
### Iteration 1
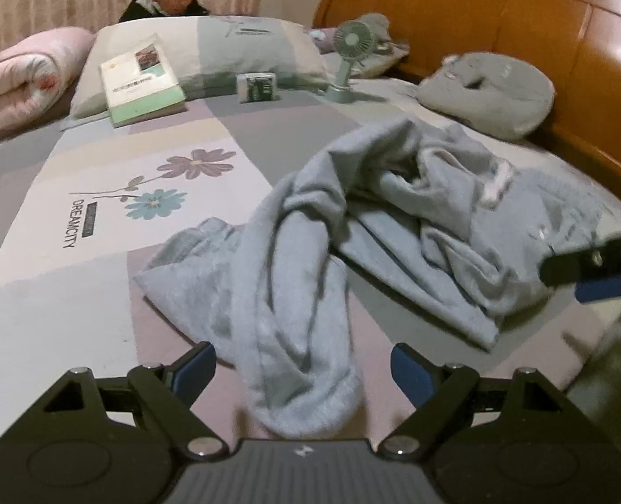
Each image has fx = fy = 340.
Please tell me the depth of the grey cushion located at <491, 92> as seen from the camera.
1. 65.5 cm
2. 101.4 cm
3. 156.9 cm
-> 1

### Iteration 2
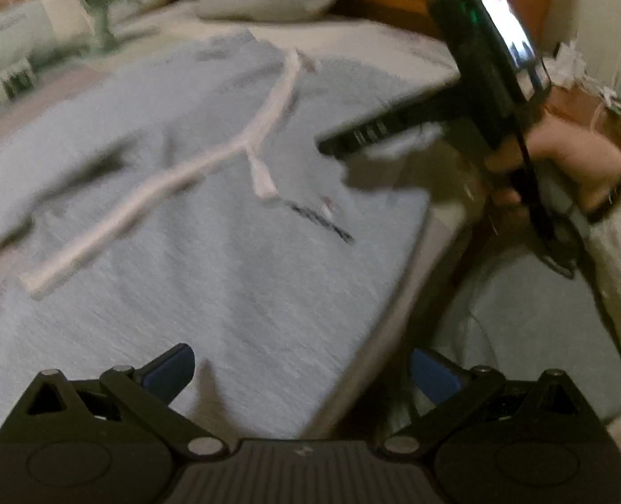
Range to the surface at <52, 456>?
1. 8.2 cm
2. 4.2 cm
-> 2

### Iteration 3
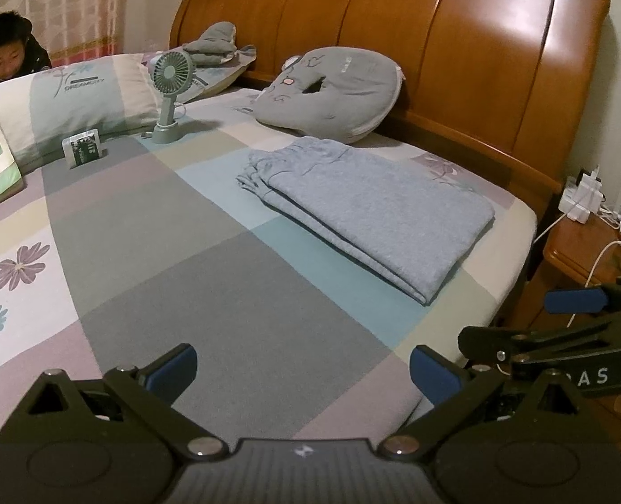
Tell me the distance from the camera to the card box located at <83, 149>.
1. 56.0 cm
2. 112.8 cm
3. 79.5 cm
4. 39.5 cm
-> 1
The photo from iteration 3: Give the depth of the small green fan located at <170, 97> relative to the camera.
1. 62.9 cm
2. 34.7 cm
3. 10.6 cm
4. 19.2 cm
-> 1
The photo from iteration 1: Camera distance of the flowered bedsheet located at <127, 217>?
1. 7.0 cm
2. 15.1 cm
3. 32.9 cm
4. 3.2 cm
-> 3
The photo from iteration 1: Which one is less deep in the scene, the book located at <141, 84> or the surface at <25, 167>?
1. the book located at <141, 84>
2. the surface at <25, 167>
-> 2
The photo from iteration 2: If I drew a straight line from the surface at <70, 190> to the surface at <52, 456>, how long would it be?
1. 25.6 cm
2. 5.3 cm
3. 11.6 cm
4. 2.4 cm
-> 1
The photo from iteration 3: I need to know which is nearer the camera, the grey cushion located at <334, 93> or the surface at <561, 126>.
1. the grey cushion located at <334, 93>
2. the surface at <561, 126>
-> 2
